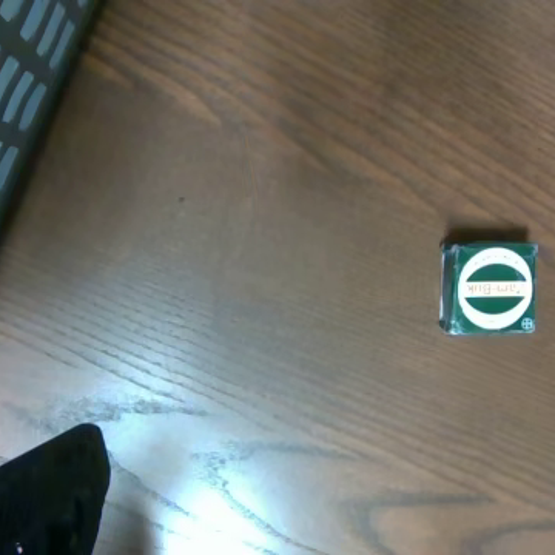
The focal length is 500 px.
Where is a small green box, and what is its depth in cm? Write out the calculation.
Location: (489, 269)
Edge pixels: (441, 288), (534, 288)
Size in pixels = 534 − 441 = 93 px
Physical size ≈ 6.6 cm
Distance = focal length × physical size ÷ size in pixels = 500 × 6.6 ÷ 93 = 35.5 cm
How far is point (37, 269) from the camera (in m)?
0.316
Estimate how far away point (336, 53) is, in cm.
34.1
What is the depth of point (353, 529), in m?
0.364
